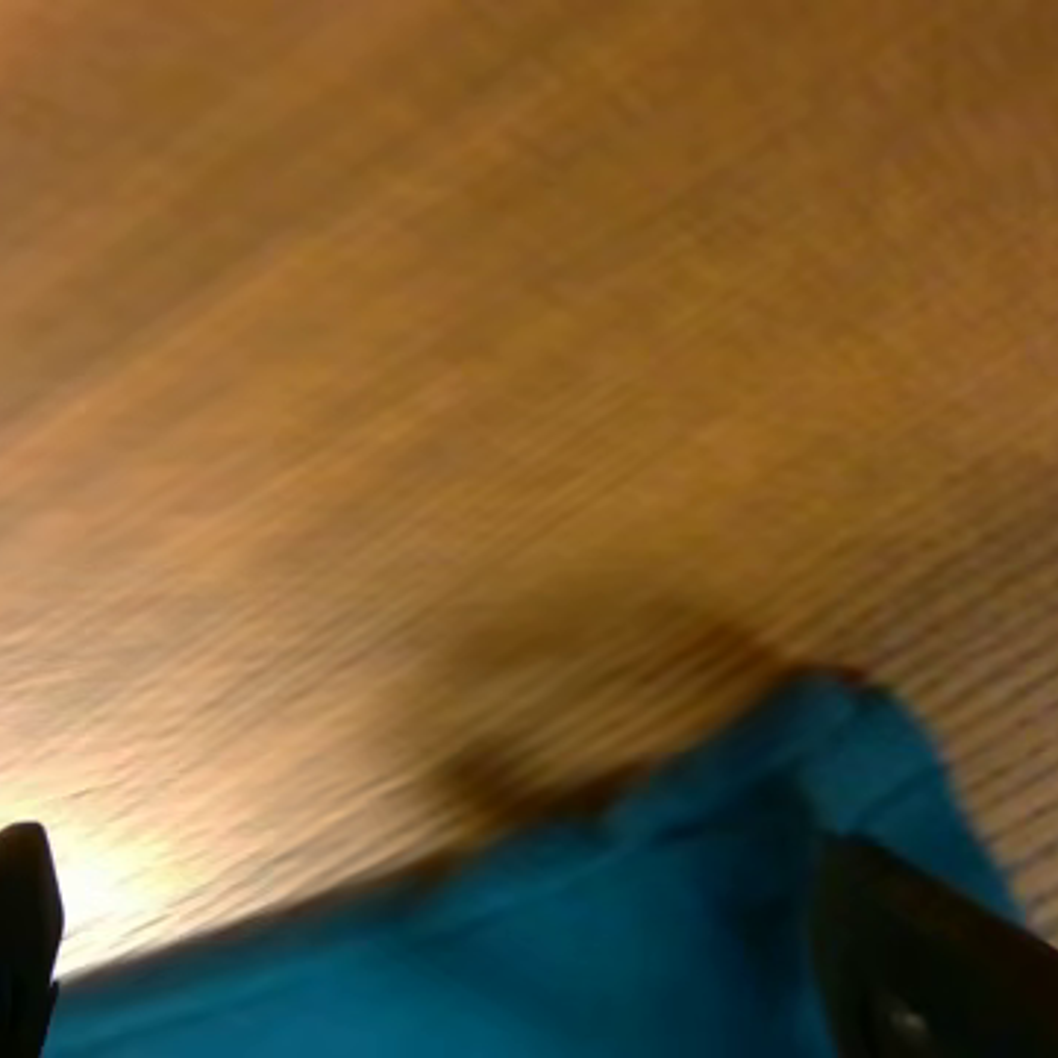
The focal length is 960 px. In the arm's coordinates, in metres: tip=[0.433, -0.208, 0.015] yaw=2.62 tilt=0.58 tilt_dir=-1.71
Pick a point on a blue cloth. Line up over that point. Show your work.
Blue cloth: at (609, 941)
Going straight down, the gripper lands at: (503, 823)
Offset right in the picture ≈ 0.013 m
Offset up in the picture ≈ -0.013 m
Picture right, in the arm's axes = (cos(yaw), sin(yaw)) = (cos(2.62), sin(2.62)) = (-0.867, 0.498)
Picture up, in the arm's axes = (-sin(yaw), cos(yaw)) = (-0.498, -0.867)
Move = offset right · picture right + offset up · picture up = 0.013 · (-0.867, 0.498) + (-0.013) · (-0.498, -0.867) = (-0.005, 0.018) m
Goal = tip + move = (0.433, -0.208) + (-0.005, 0.018) = (0.428, -0.190) m
Length of the move = √((-0.005)² + 0.018²) = 0.019 m
Lined up already (within 0.02 m)? 0.019 < 0.02, so yes
